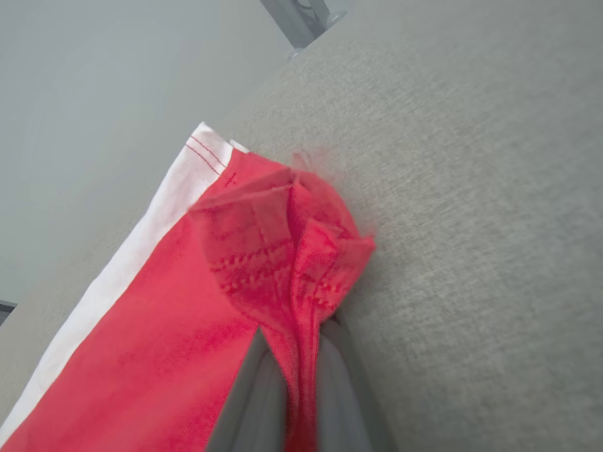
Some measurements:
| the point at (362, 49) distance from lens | 17.3 cm |
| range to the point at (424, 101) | 12.5 cm |
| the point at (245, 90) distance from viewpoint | 51.6 cm |
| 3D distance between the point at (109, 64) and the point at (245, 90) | 19.5 cm |
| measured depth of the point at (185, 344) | 12.2 cm |
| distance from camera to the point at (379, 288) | 9.9 cm |
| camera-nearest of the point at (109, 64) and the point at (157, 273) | the point at (157, 273) |
